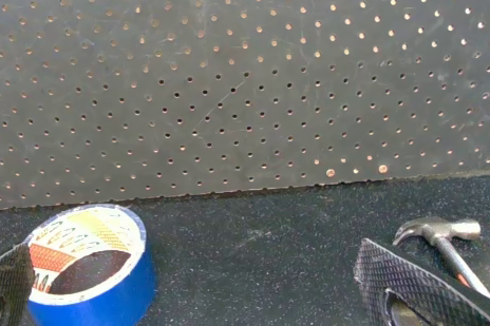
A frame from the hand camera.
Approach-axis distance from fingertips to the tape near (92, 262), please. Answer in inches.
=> ~5.2 in
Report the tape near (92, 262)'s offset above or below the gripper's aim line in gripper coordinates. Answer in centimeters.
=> down: 15.5 cm
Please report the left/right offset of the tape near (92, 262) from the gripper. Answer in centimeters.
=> left: 8.8 cm
